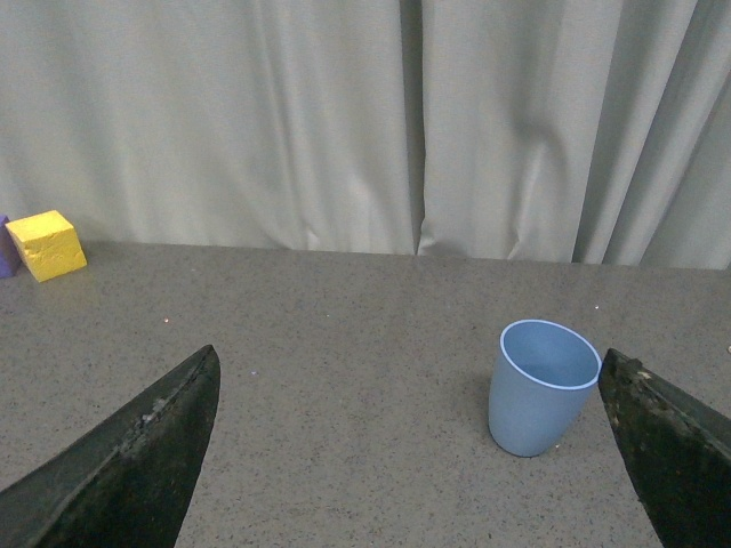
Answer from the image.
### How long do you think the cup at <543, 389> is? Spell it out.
one hundred nineteen millimetres

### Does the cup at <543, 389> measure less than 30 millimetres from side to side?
nope

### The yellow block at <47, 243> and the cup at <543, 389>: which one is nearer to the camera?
the cup

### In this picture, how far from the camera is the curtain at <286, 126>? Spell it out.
five hundred sixty-seven millimetres

